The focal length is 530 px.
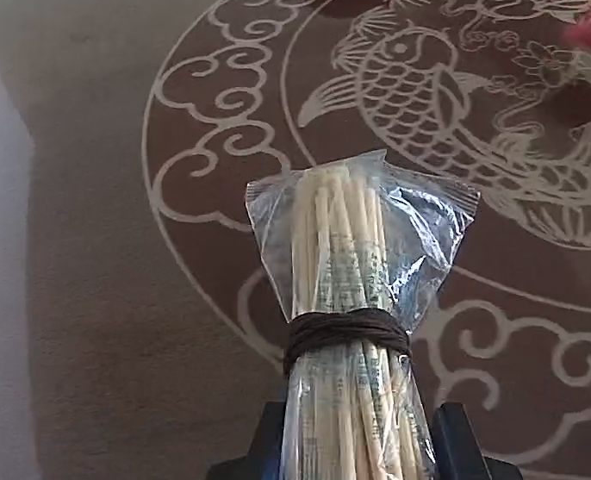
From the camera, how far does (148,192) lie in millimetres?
183

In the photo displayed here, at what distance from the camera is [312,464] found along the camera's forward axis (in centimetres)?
9.3

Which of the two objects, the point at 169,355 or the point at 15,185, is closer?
the point at 169,355

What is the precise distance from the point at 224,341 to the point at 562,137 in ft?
0.47

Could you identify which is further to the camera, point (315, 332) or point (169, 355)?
point (169, 355)

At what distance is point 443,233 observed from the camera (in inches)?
5.62

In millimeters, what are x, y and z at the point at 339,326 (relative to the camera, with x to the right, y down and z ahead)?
(9, 19, 113)

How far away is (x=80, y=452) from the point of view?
0.430 feet

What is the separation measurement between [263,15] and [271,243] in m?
0.15

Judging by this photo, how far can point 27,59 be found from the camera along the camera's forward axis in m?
0.25

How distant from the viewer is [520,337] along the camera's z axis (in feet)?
0.45

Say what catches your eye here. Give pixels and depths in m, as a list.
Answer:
- counter (71, 205): 0.184 m

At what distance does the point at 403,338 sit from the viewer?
0.369ft

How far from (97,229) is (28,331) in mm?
42

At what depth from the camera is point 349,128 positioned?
192 millimetres

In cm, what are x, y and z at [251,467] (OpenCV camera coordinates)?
(-0.9, 4.1, 9.1)

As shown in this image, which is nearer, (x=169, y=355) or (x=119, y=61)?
(x=169, y=355)

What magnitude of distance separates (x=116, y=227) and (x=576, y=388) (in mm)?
153
